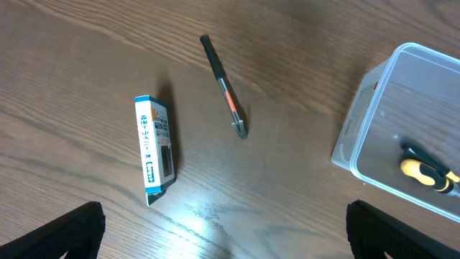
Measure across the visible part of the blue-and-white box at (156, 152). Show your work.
Actual size ≈ 13.0 cm
Edges: (149, 95), (161, 191)
Apparent size = √((161 - 149)² + (191 - 95)²) = 97 px
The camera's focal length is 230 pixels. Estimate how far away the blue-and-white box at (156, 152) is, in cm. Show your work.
Depth = focal length × actual size / apparent size = 230 × 13.0 / 97 = 30.8 cm
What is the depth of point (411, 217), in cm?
37.6
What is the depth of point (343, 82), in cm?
39.2
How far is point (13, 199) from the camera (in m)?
0.393
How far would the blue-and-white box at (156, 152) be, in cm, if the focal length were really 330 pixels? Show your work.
Depth = focal length × actual size / apparent size = 330 × 13.0 / 97 = 44.2 cm
